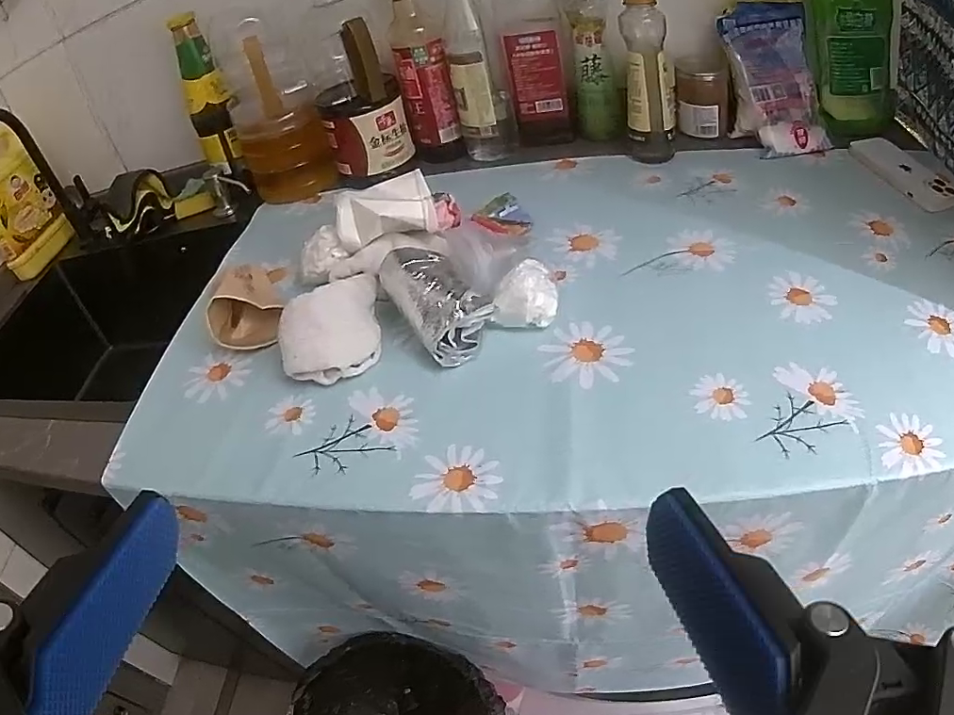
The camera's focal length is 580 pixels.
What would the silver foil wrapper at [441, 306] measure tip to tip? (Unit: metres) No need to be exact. 0.09 m.
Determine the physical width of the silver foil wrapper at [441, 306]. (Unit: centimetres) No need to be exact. 5 cm.
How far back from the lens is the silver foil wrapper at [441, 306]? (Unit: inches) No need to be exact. 16 in.
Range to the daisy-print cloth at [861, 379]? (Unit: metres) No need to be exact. 0.31 m.
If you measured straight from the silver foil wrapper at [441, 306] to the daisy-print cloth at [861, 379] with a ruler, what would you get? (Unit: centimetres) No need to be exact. 31 cm.
